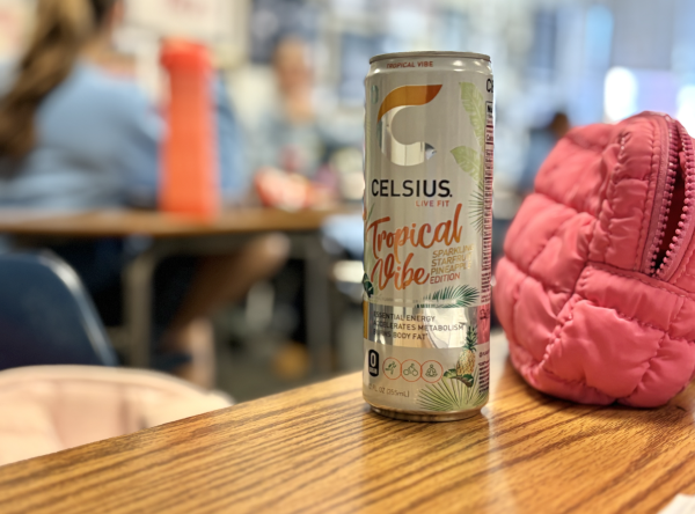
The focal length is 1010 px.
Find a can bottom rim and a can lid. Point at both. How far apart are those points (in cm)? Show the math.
Can bottom rim: at (425, 417), depth ≈ 45.6 cm
Can lid: at (430, 54), depth ≈ 44.0 cm
Gap in the image plane ≈ 16.0 cm
Depth gap = 45.6 − 44.0 = 1.6 cm
Straight-line distance = √(gap in the image plane² + depth gap²) = √(16.0² + 1.6²) = 16.1 cm
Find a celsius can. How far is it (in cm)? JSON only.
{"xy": [429, 233], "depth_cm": 44.7}
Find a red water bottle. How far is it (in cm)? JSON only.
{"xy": [189, 133], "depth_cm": 127.0}
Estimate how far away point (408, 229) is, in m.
0.450
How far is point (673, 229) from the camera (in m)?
0.465
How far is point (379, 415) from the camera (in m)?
0.464
